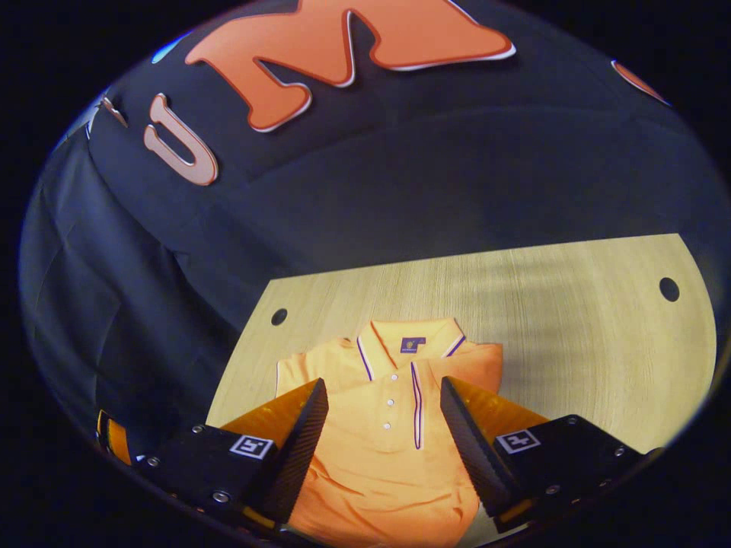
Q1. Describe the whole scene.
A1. An orange polo shirt lies flat on a light wood-grain table, with the two black and orange jaws of a gripper reaching over it. Behind the table is a dark backdrop with large orange letters on it, including an M and a U. The view is rounded by a wide-angle lens, and the corners are black.

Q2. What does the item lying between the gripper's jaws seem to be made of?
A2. It seems to be made of soft fabric.

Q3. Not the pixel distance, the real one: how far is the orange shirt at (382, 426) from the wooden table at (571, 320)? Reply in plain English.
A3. I'd say 12.0 inches.

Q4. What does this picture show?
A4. It shows a gripper held over an orange collared shirt laid out on a table, in front of a dark backdrop with orange lettering.

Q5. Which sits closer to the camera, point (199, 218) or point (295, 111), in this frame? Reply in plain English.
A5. Point (295, 111) is closer to the camera.

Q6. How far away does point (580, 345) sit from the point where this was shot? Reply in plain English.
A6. I'd estimate 8.4 inches.

